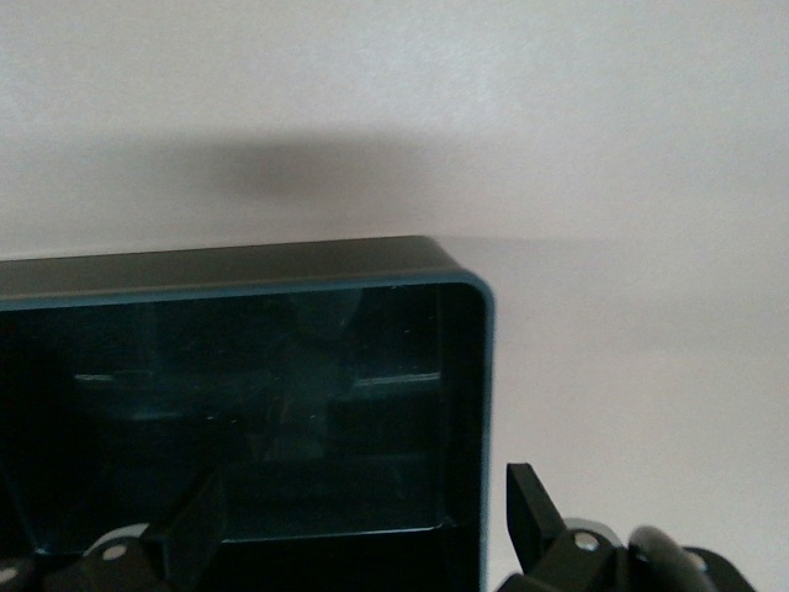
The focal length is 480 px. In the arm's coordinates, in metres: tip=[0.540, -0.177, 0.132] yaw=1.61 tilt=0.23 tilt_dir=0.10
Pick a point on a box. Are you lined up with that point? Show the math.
Box: at (482, 370)
Spot straight below the gripper: (373, 322)
Error right in the picture ≈ 0.051 m
Error up in the picture ≈ 0.007 m (measured parallel to the ground, though from here the point appears below the landing spot)
Picture right, in the arm's axes = (cos(yaw), sin(yaw)) = (cos(1.61), sin(1.61)) = (-0.039, 0.999)
Picture up, in the arm's axes = (-sin(yaw), cos(yaw)) = (-0.999, -0.039)
Move = error right × picture right + error up × picture up = 0.051 × (-0.039, 0.999) + 0.007 × (-0.999, -0.039) = (-0.009, 0.051) m
Target = tip + move = (0.540, -0.177) + (-0.009, 0.051) = (0.531, -0.126) m
Length of the move = √((-0.009)² + 0.051²) = 0.052 m
Lined up (within 0.02 m)? 0.052 ≥ 0.02, so no
